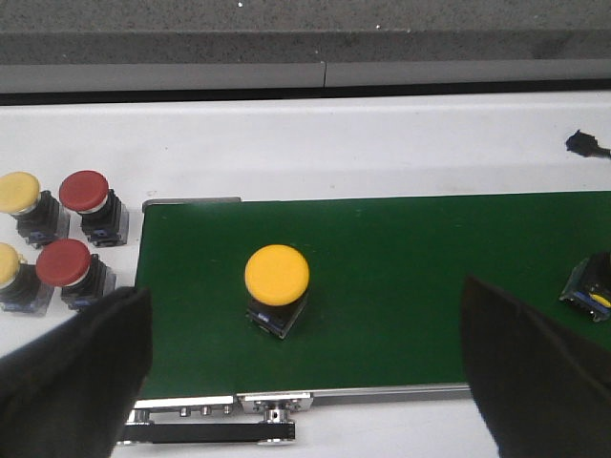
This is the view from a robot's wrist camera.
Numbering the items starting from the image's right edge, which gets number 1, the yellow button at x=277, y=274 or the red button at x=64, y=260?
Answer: the yellow button
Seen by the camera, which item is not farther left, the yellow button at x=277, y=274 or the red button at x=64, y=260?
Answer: the yellow button
